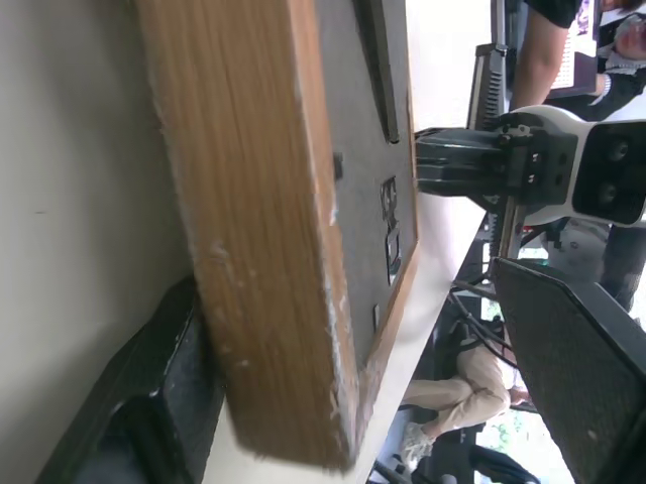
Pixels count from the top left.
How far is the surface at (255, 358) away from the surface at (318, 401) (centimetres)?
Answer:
1.3cm
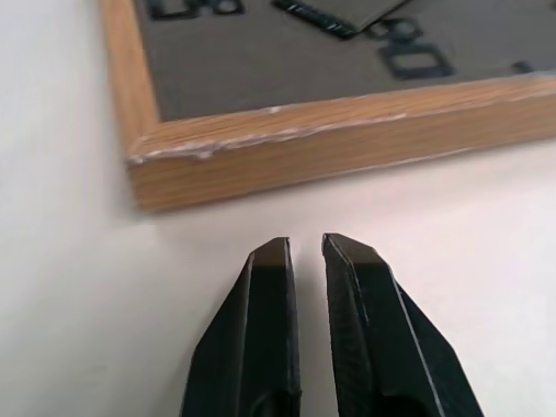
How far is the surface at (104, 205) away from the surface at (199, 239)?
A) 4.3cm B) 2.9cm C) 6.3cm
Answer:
B
